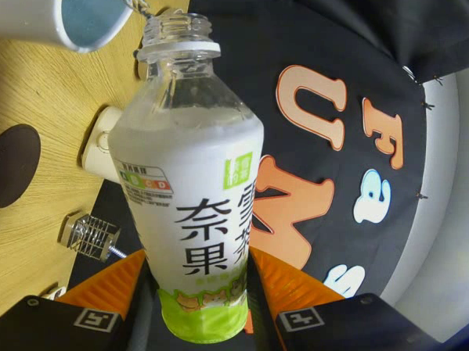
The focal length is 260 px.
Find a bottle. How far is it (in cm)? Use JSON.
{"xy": [185, 137], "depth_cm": 7.3}
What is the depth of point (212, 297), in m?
0.103
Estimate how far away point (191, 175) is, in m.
0.075
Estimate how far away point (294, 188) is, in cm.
69.1
